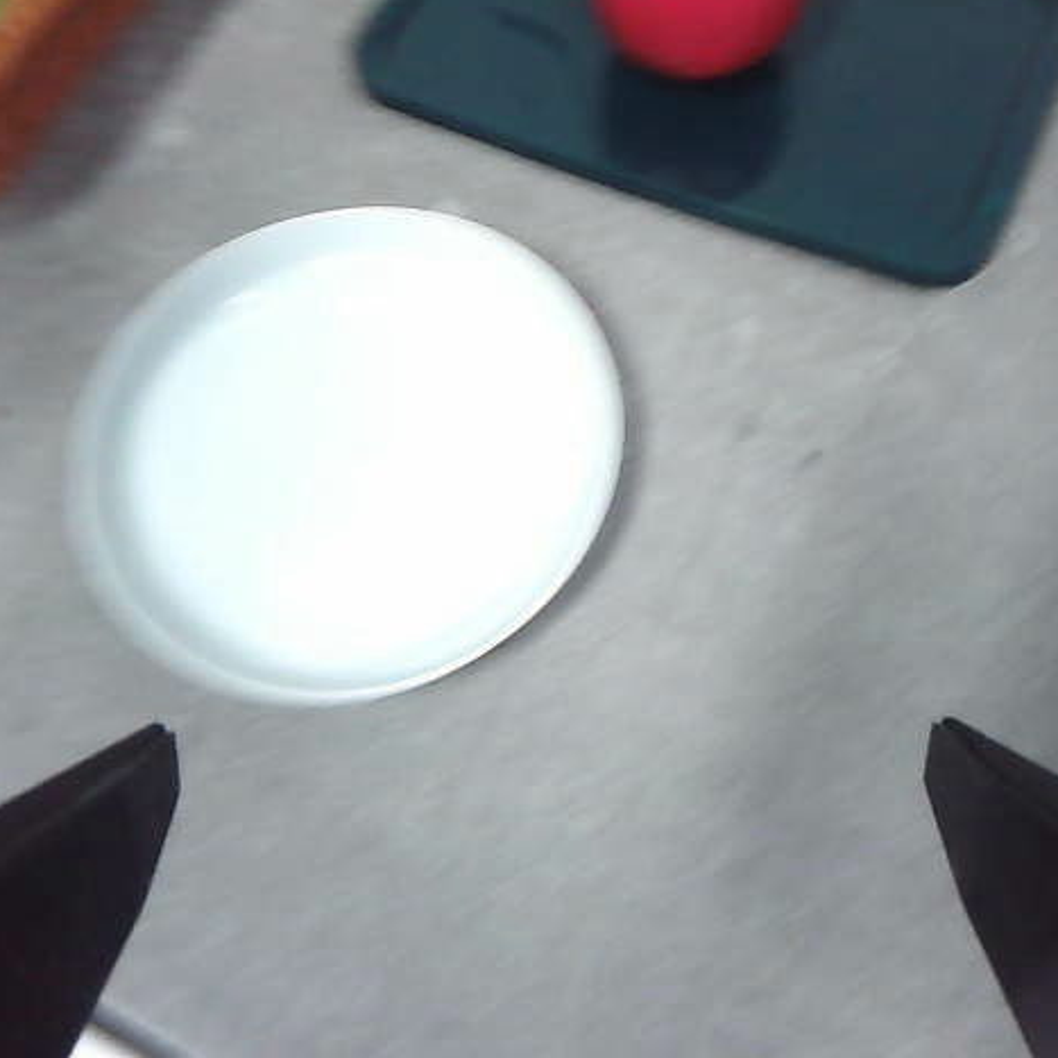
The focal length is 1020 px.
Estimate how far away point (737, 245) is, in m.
0.384
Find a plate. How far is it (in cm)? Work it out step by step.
Location: (347, 447)
Edge pixels: (86, 584), (601, 327)
Size in pixels = sqrt((601 - 86)^2 + (584 - 327)^2) = 576 px
Physical size: about 19.9 cm
Distance from the camera = focal length * physical size / size in pixels = 1020 * 19.9 / 576 = 35.2 cm
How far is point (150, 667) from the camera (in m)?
0.343
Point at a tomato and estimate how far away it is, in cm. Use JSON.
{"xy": [696, 12], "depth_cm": 35.8}
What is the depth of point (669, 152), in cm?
39.8
